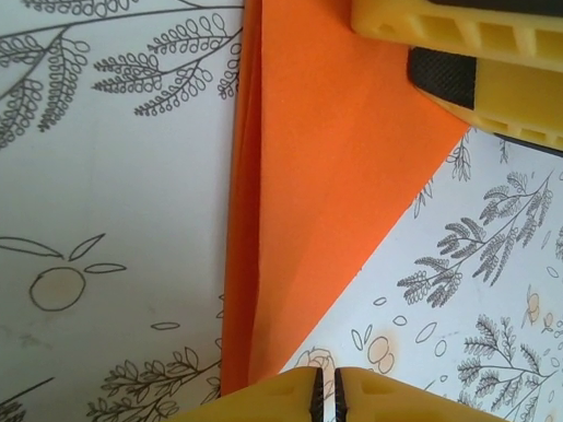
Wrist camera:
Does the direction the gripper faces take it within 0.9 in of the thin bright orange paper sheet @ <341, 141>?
no
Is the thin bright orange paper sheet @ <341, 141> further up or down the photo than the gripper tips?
up
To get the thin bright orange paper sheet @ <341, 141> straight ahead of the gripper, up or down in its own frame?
up
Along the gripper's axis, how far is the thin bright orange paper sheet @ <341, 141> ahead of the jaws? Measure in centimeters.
4.0
